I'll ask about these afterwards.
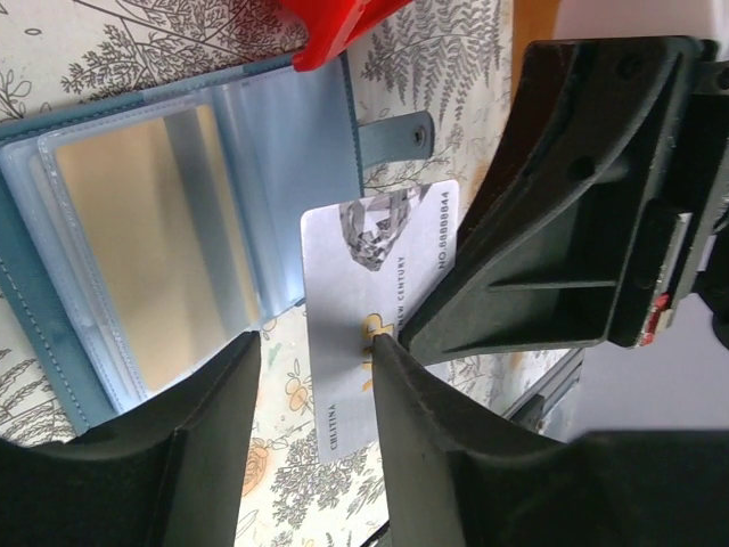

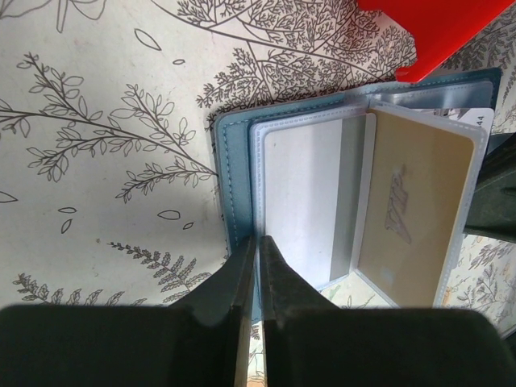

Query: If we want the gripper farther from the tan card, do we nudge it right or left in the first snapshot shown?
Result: Right
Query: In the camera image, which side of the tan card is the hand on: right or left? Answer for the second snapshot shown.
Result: Left
